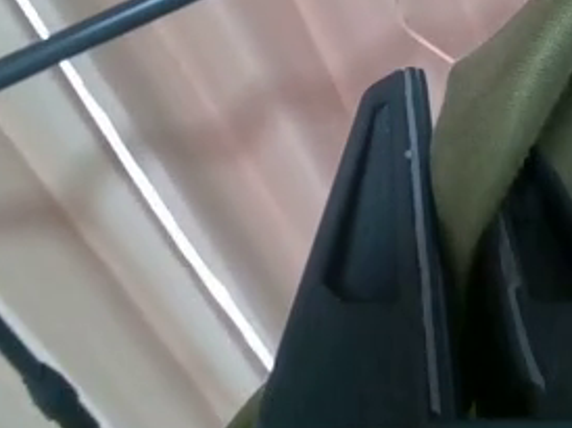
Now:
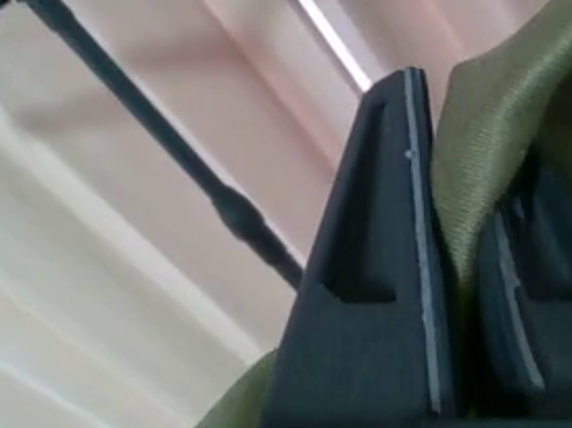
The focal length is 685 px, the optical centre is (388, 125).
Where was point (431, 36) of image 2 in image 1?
[253, 204]
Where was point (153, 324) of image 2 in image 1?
out of view
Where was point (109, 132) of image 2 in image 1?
out of view
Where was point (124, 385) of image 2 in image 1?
out of view
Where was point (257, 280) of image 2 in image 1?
out of view
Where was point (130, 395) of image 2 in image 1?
out of view
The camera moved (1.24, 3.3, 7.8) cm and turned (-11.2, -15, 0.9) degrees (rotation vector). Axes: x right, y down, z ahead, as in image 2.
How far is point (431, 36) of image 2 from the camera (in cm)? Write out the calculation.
Match in image 1: (253, 204)
Lens distortion: small
Corrected for the turn = (253, 204) rotated by (11.2, 15, -0.9) degrees = (435, 69)
Shift in y = 69 - 36 = 33 px
Pixels from centre = 69 - 125 = -56 px
Depth = (focal length * move down - pixels from centre * move ahead) / shift = (685 * 3.3 - (-56) * 7.8) / 33 = (2260.5 - (-436.8)) / 33 = 2697.3 / 33 = 81.7 cm
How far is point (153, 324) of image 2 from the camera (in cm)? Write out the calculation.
Match in image 1: out of view, so can't triangulate
Depth ~ 106.6 cm
